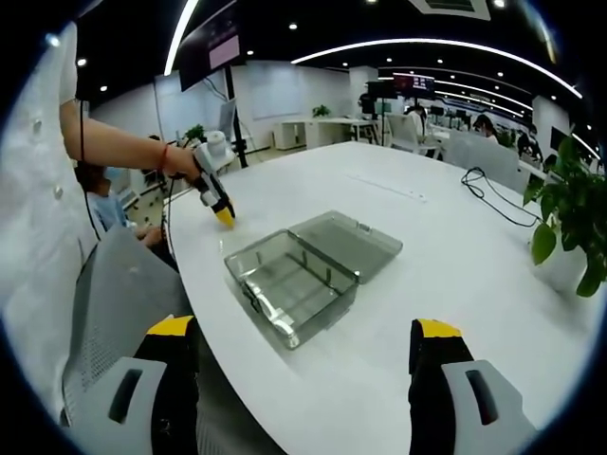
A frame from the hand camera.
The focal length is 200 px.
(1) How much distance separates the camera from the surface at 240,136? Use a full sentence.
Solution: From the viewpoint of this photo, the surface at 240,136 is 38.3 inches away.
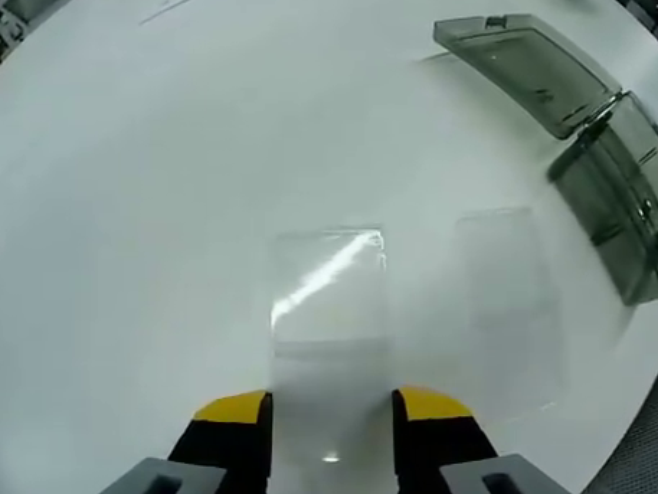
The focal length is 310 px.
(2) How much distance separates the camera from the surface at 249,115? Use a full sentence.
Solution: From the viewpoint of this photo, the surface at 249,115 is 6.6 inches away.
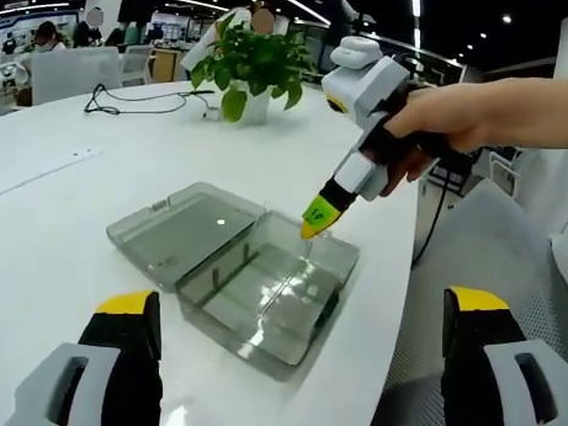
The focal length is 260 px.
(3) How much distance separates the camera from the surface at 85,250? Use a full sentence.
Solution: From the viewpoint of this photo, the surface at 85,250 is 9.3 inches away.
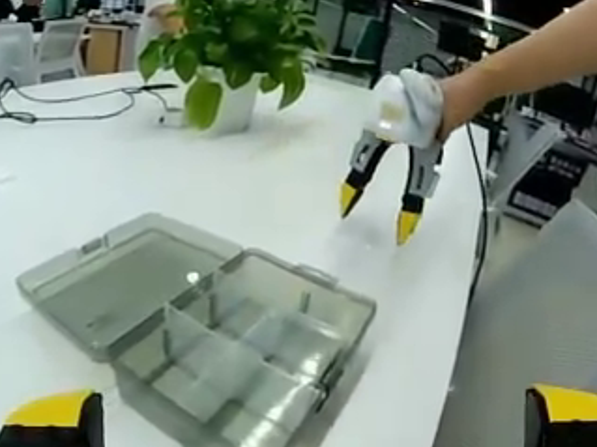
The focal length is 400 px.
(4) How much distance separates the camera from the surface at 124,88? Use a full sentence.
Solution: From the viewpoint of this photo, the surface at 124,88 is 38.4 inches away.
